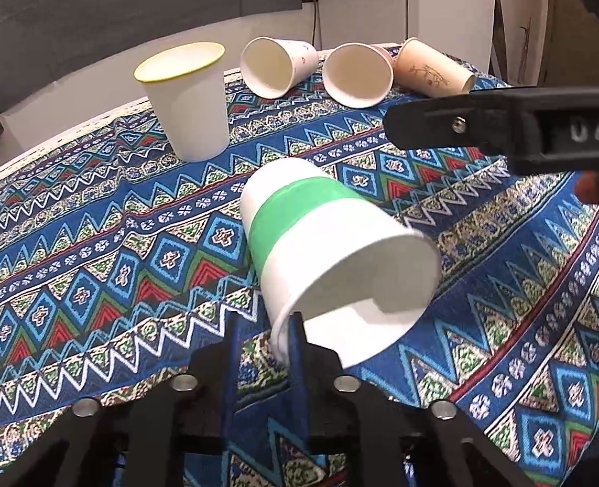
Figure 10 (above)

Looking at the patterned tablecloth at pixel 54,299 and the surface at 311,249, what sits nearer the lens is the surface at 311,249.
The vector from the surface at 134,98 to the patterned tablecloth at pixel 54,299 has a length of 99.8 centimetres.
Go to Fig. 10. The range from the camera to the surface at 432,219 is 20.4 centimetres.
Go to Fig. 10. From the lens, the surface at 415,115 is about 10.9 centimetres away.
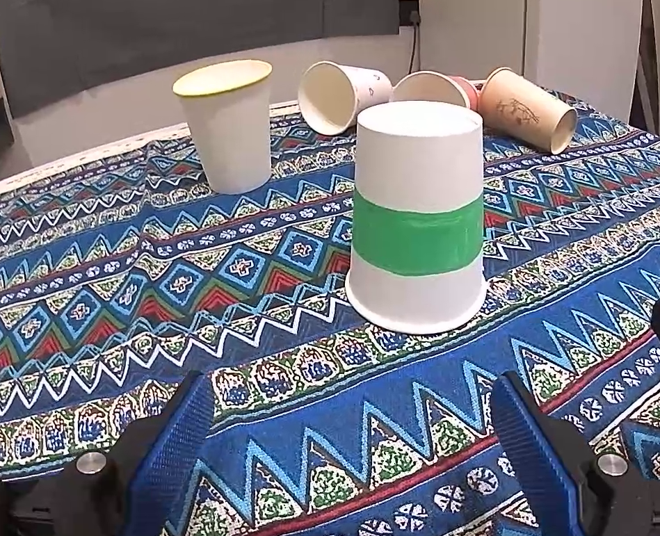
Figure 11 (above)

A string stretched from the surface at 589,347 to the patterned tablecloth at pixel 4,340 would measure 32.1 centimetres.
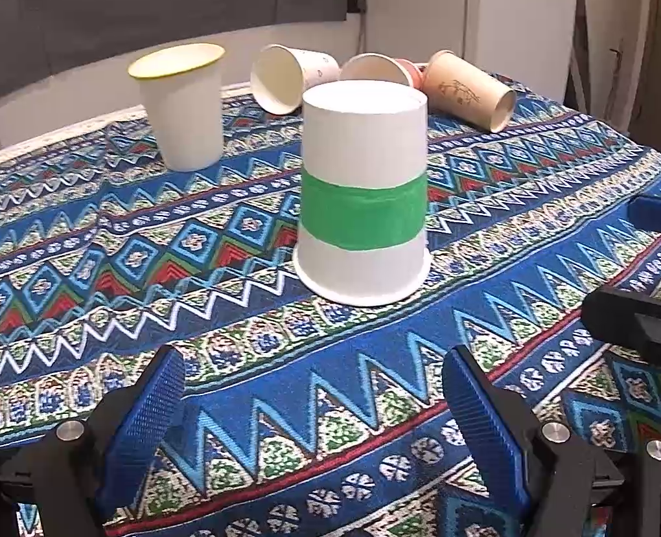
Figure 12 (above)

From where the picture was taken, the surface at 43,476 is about 5.3 centimetres away.
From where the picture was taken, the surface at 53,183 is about 29.3 centimetres away.
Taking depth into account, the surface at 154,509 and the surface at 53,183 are 30.9 centimetres apart.
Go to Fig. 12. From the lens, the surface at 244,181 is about 28.7 centimetres away.
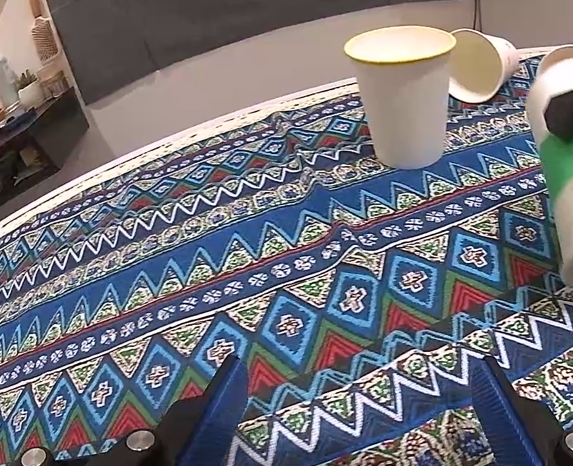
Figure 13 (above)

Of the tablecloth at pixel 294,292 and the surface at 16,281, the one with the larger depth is the surface at 16,281.
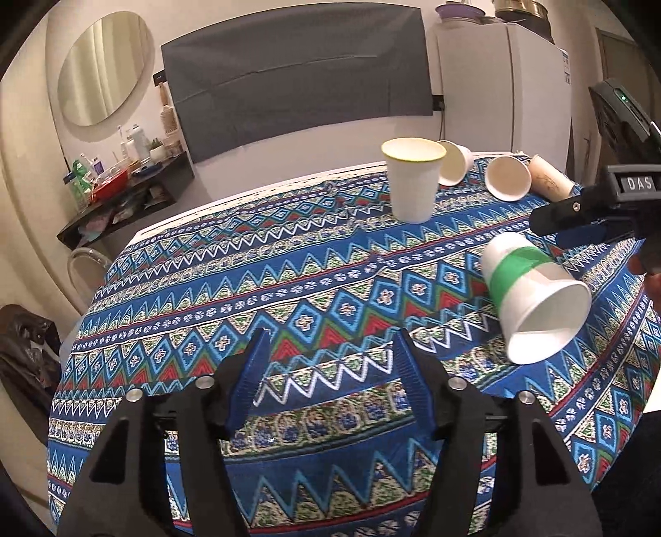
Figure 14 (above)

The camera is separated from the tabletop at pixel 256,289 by 24.4 centimetres.
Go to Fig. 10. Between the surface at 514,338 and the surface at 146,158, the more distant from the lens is the surface at 146,158.
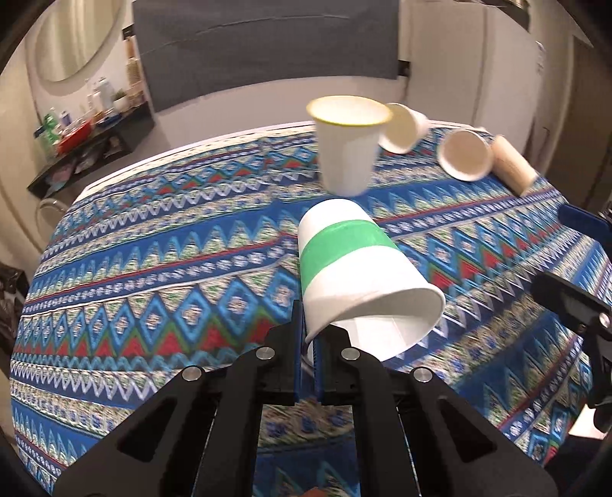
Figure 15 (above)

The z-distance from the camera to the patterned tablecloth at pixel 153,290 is 17.0 centimetres.
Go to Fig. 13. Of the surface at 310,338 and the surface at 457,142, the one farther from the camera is the surface at 457,142.
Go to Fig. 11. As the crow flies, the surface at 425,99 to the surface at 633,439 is 32.3 centimetres.
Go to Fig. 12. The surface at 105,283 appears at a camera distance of 19.8 centimetres.
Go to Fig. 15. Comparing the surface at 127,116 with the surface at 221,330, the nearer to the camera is the surface at 221,330.
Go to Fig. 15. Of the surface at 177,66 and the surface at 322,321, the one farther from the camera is the surface at 177,66.
